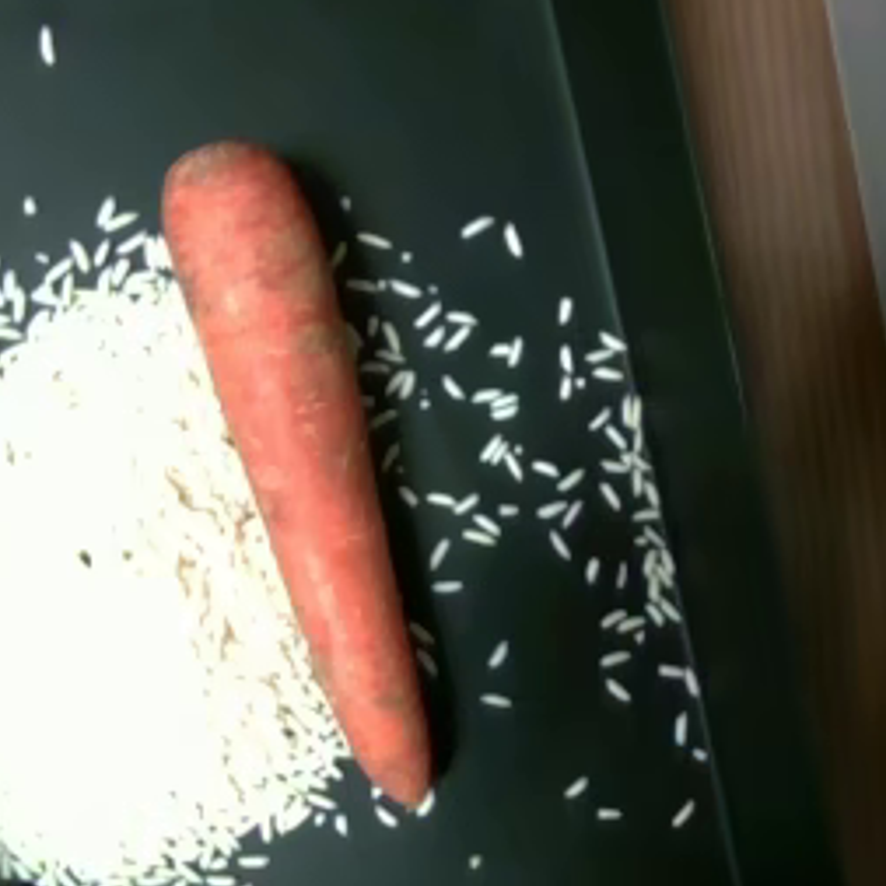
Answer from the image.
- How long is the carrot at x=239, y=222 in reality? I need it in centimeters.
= 13.7
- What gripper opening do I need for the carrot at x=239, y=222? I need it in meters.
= 0.023
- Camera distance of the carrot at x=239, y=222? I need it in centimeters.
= 21.5
